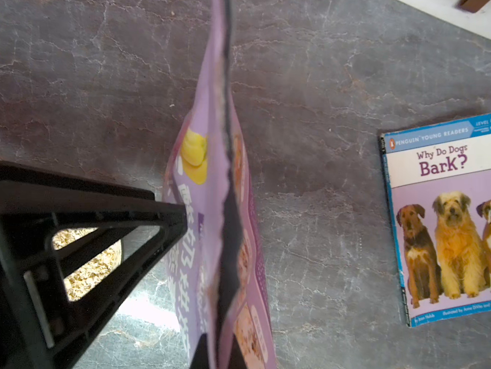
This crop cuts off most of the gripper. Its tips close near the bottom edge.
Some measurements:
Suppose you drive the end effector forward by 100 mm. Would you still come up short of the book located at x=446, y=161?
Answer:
Yes
